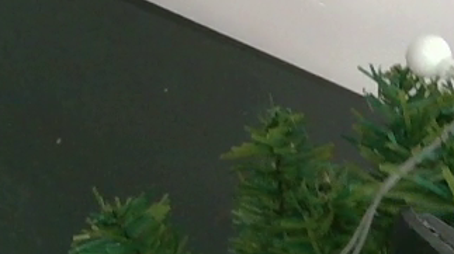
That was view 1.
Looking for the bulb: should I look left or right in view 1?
Right.
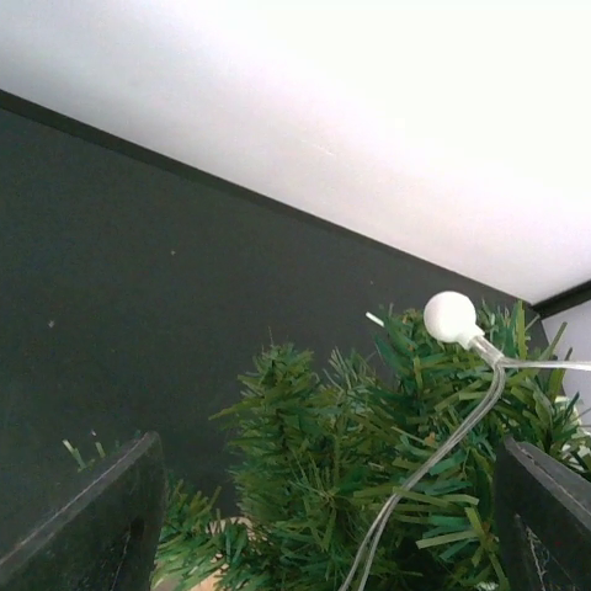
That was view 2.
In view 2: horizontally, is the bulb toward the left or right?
Right.
